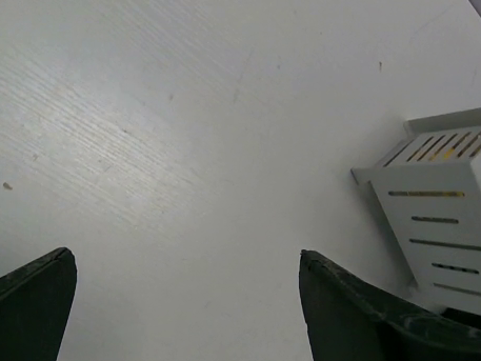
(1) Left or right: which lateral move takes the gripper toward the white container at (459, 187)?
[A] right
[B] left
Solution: A
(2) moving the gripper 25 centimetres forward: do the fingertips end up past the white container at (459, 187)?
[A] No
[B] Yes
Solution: B
